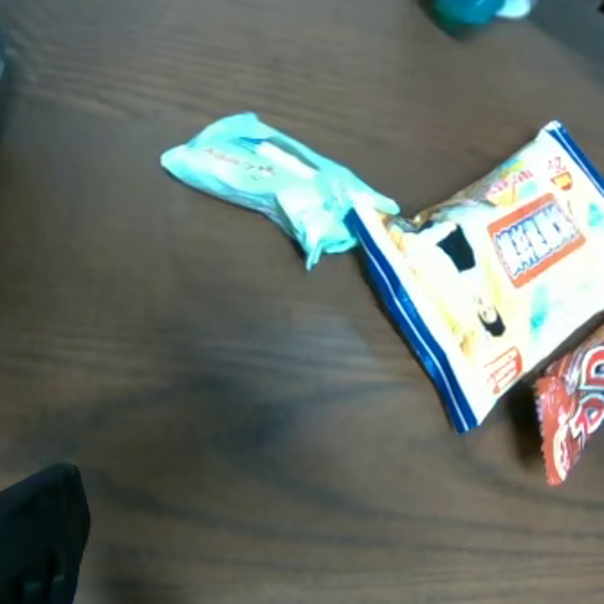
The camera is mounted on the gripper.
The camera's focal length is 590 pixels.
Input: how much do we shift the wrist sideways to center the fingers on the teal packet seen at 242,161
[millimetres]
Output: left 69
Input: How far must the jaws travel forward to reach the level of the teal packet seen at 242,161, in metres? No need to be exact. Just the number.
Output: 0.27
